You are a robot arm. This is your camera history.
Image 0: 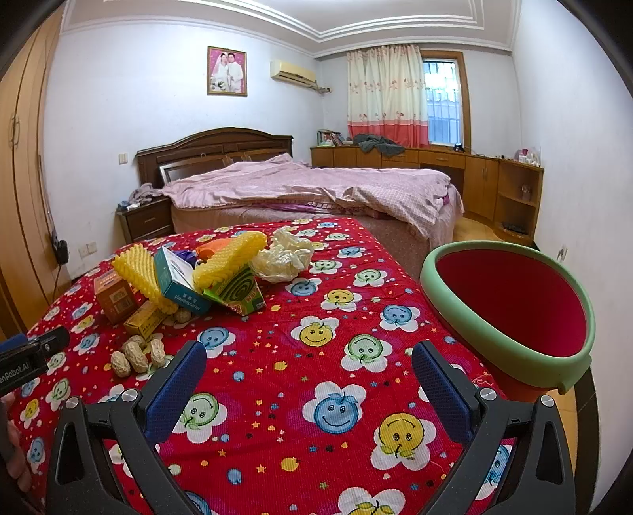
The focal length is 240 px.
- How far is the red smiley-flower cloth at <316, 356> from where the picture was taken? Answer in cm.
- 17 cm
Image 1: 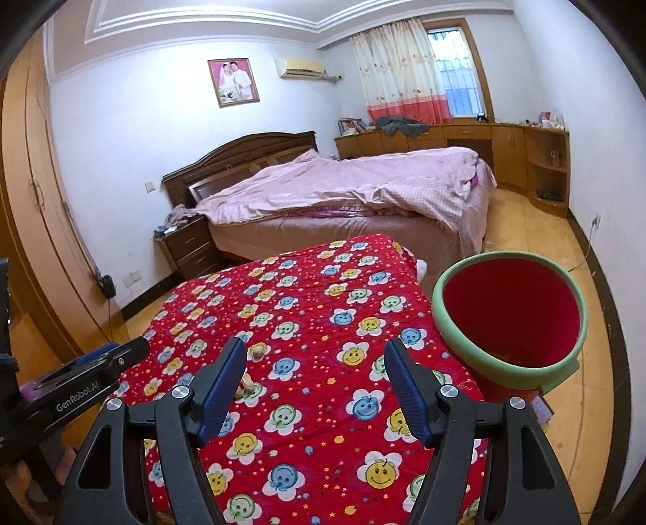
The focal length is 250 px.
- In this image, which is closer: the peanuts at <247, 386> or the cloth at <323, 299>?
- the peanuts
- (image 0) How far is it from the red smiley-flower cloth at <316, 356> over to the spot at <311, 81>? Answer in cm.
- 397 cm
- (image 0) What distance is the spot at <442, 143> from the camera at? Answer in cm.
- 276 cm
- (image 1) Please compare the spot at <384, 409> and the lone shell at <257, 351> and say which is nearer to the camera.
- the spot at <384, 409>
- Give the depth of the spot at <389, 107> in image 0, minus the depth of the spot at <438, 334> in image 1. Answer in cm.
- 250 cm
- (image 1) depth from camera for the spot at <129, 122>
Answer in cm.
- 140 cm
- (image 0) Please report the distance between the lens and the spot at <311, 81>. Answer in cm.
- 288 cm
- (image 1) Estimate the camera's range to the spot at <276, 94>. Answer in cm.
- 249 cm
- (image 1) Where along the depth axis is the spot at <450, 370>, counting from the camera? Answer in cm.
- 22 cm
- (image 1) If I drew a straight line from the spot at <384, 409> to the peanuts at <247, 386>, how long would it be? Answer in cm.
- 16 cm
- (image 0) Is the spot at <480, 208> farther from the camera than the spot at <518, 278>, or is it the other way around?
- the spot at <480, 208>
